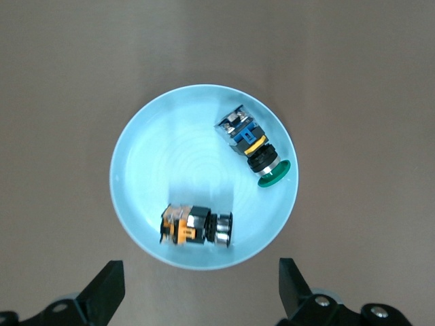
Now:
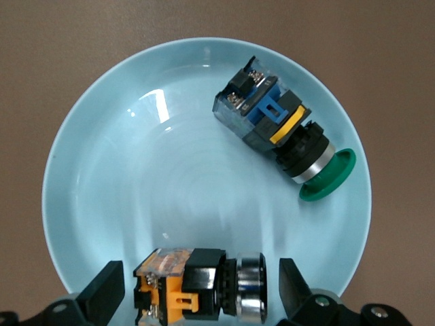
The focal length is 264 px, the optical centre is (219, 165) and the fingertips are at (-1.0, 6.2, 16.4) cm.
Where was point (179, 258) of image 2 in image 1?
[184, 210]
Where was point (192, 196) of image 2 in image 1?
[195, 175]
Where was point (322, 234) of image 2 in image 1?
[268, 207]
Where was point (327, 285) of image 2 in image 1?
[265, 235]
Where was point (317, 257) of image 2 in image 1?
[262, 219]
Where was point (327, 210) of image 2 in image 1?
[273, 193]
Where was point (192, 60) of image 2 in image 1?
[205, 95]
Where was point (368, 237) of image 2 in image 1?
[292, 212]
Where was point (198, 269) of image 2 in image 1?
[196, 217]
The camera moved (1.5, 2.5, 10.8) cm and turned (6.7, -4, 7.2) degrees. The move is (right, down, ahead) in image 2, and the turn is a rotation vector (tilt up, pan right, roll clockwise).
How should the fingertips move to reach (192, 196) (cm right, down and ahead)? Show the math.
Match in image 1: (195, 175)
Lens distortion: small
Corrected for the turn = (195, 175) rotated by (-6.7, 4, -7.2) degrees = (217, 208)
Shift in x = 217 − 192 = 25 px
Pixels from centre = 217 − 219 = -2 px
Depth = (focal length × move right − pixels from centre × move ahead) ÷ shift = (264 × 1.5 − (-2) × 10.8) ÷ 25 = (396 − (-21.6)) ÷ 25 = 417.6 ÷ 25 = 16.7 cm
Right of the camera = (x − centre x) × depth ÷ focal length = (192 − 219) × 16.7 ÷ 264 = -1.7 cm
Down from the camera = (y − centre y) × depth ÷ focal length = (196 − 165) × 16.7 ÷ 264 = 2.0 cm
From the fingertips = (right, down, depth) − fingertips = (-1.7, 2.0, 16.7) − (-1.0, 6.2, 16.4) = (-0.7, -4.2, 0.3) cm
Between the fingers? no
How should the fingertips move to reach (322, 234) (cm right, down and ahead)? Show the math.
Match in image 1: (268, 207)
Lens distortion: small
Corrected for the turn = (268, 207) rotated by (-6.7, 4, -7.2) degrees = (296, 232)
Shift in x = 296 − 322 = -26 px
Pixels from centre = 296 − 219 = 77 px
Depth = (focal length × move right − pixels from centre × move ahead) ÷ shift = (264 × 1.5 − 77 × 10.8) ÷ (-26) = (396 − 831.6) ÷ (-26) = -435.6 ÷ (-26) = 16.8 cm
Right of the camera = (x − centre x) × depth ÷ focal length = (322 − 219) × 16.8 ÷ 264 = 6.6 cm
Down from the camera = (y − centre y) × depth ÷ focal length = (234 − 165) × 16.8 ÷ 264 = 4.4 cm
From the fingertips = (right, down, depth) − fingertips = (6.6, 4.4, 16.8) − (-1.0, 6.2, 16.4) = (7.6, -1.8, 0.4) cm
Between the fingers? no
